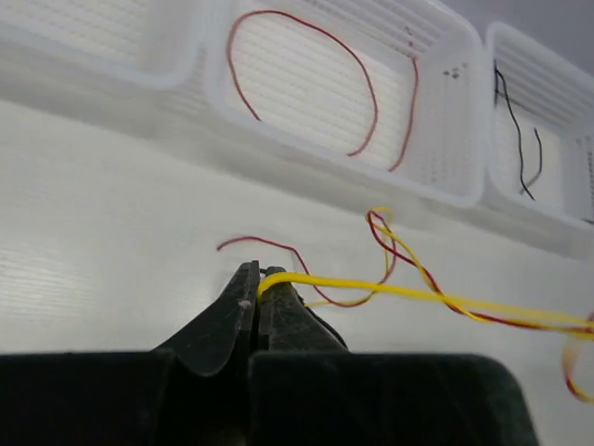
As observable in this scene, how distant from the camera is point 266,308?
10.0 cm

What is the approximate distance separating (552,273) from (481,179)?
32.0cm

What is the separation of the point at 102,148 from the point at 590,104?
0.763 m

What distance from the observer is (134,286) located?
40.1 cm

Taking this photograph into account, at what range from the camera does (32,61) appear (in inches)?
14.68

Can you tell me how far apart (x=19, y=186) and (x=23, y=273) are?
0.077 m

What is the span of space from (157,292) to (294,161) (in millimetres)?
220

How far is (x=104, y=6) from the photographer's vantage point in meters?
0.434

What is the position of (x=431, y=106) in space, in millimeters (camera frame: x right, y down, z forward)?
(185, -159, 601)

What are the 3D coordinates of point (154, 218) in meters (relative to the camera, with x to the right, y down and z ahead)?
(-0.141, -0.004, 0.422)

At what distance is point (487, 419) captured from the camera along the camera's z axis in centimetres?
3.1

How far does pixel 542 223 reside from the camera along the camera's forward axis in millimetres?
700

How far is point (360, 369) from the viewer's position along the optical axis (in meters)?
0.033

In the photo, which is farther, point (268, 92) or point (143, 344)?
point (268, 92)

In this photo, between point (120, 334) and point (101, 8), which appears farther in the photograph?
point (101, 8)

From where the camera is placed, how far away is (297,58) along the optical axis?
0.546m

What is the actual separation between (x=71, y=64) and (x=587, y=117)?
0.807 meters

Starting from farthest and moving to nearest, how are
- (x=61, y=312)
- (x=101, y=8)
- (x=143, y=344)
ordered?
(x=101, y=8), (x=143, y=344), (x=61, y=312)

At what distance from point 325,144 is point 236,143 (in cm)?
11.9

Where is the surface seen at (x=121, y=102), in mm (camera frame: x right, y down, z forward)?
(-177, -121, 428)

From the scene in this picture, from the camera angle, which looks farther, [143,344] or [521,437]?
[143,344]

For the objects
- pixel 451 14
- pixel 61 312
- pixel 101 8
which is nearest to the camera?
pixel 61 312

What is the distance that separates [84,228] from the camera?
0.389 meters
